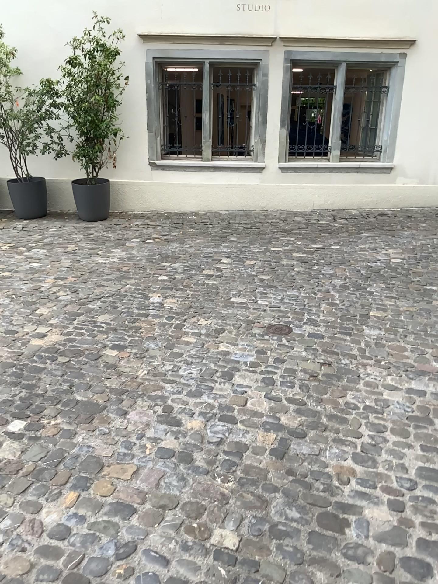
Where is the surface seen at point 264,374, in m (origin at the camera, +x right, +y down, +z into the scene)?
(0.28, 0.53, 2.90)

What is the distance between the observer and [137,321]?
363cm

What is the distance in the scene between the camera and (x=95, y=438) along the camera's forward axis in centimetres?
236

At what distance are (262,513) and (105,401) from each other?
1124 millimetres

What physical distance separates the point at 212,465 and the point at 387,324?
1924mm

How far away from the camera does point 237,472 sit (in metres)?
2.12

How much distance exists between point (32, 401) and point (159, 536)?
122 centimetres

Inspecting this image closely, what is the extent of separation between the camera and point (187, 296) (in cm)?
408

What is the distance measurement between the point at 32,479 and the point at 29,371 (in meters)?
0.99

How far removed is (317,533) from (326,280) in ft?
9.20

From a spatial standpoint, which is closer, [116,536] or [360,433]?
[116,536]

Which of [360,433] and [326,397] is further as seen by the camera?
[326,397]

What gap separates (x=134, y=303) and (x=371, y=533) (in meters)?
2.60

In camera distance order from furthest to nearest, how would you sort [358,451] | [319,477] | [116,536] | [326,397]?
[326,397], [358,451], [319,477], [116,536]

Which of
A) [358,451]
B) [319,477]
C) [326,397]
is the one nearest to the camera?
[319,477]

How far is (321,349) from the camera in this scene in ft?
10.5

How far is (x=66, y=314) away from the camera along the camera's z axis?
3.77 m

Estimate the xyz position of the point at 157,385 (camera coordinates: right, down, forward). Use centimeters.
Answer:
(-35, 58, 280)

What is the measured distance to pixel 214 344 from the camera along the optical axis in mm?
3270

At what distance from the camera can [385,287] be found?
4.18 meters

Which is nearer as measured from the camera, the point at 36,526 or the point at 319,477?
the point at 36,526

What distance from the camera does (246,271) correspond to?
4656mm

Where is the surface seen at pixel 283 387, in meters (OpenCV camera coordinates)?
(0.37, 0.58, 2.75)
